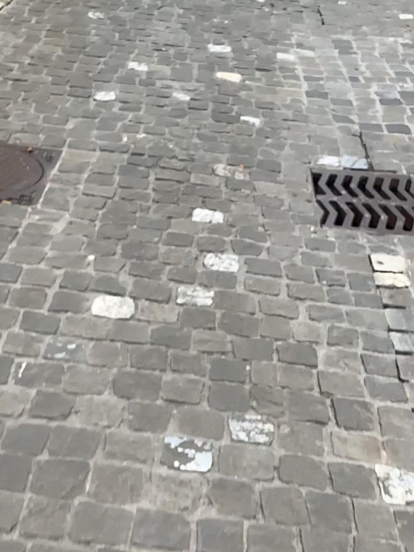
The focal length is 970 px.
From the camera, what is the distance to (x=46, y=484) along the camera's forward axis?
184 centimetres

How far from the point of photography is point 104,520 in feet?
5.84

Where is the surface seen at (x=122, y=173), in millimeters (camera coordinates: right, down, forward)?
(-280, -344, 3216)

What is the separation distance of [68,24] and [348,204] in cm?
224

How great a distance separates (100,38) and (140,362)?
2771 millimetres

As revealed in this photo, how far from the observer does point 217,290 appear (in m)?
2.57

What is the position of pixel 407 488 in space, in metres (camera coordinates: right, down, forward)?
(0.40, 0.43, 1.96)

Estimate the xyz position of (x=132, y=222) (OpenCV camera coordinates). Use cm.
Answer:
(-22, -16, 288)

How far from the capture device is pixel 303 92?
13.6 ft

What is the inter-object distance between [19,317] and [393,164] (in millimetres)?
1733

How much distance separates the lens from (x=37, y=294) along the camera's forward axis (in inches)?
96.8

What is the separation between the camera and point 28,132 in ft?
11.4

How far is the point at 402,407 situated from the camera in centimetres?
221

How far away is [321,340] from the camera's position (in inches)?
95.4

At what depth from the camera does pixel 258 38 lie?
487 centimetres
